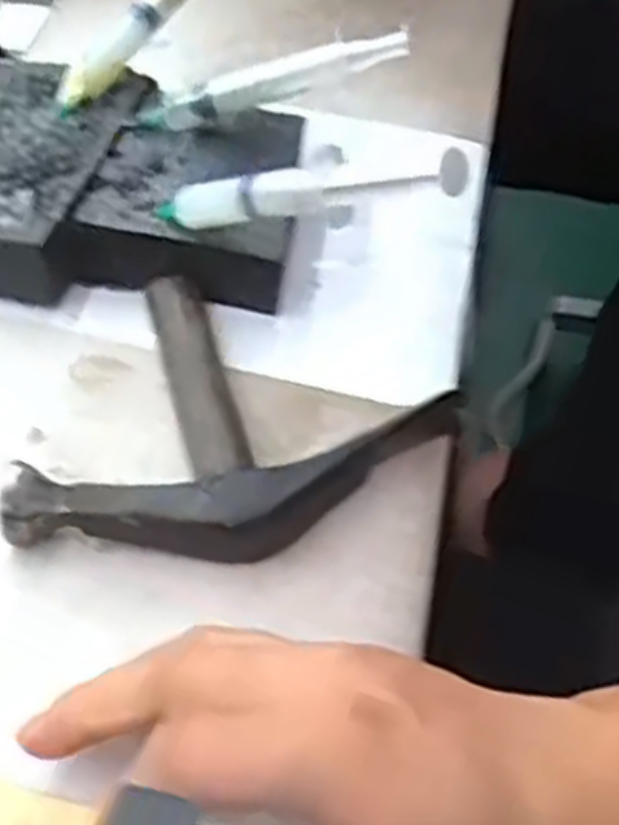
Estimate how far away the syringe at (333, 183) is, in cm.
40.2
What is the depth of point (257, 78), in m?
0.47
